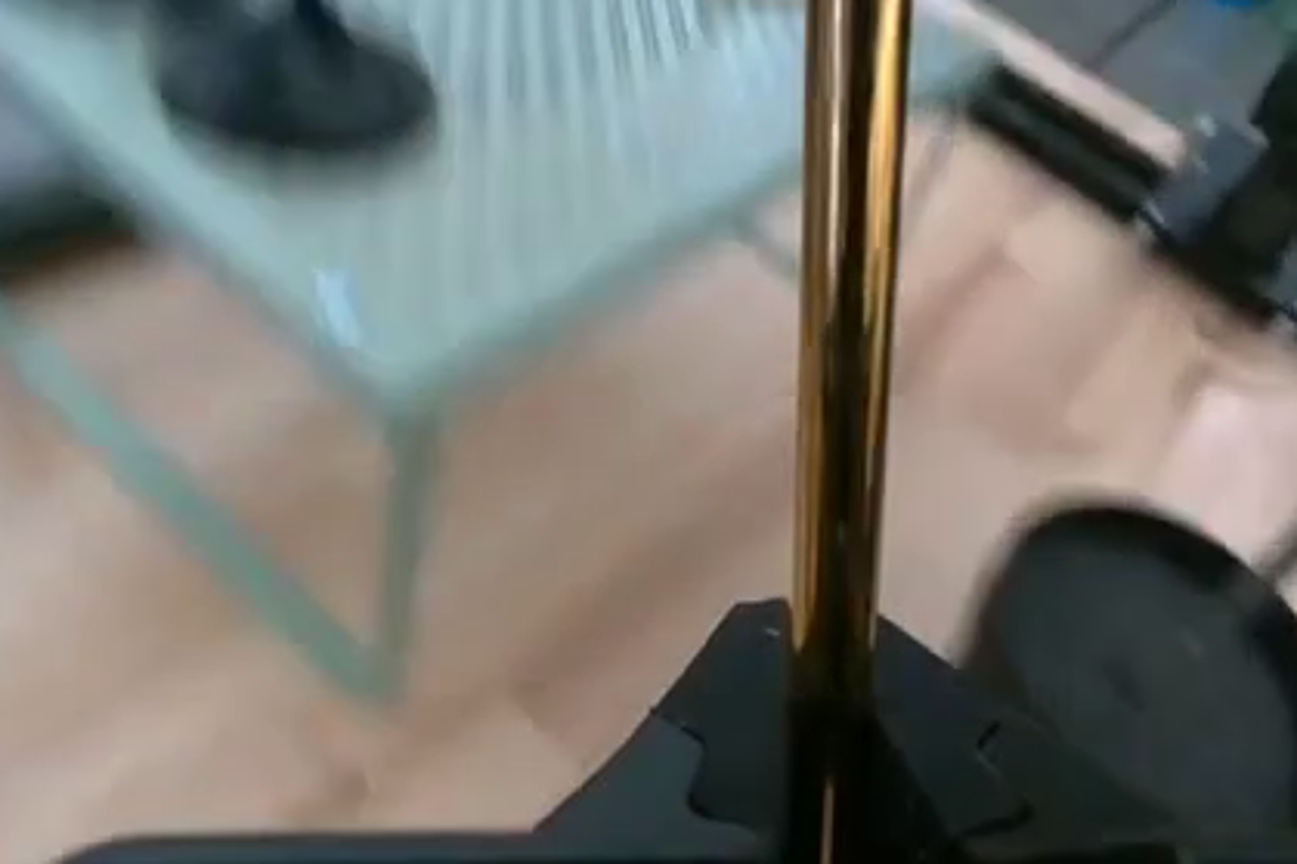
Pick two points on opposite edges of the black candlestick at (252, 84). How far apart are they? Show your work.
Physical size ≈ 4.4 cm
Edge pixels: (192, 126), (342, 22)
Size in the image = √((342 - 192)² + (126 - 22)²) = 183 px
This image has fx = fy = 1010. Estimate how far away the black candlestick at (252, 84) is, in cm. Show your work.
Depth = focal length × physical size / size in the image = 1010 × 4.4 / 183 = 24.3 cm
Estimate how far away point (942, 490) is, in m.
0.468
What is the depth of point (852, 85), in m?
0.070
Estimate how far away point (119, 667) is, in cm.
30.0
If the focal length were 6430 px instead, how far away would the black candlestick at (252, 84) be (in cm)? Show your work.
Depth = focal length × physical size / size in the image = 6430 × 4.4 / 183 = 154.6 cm
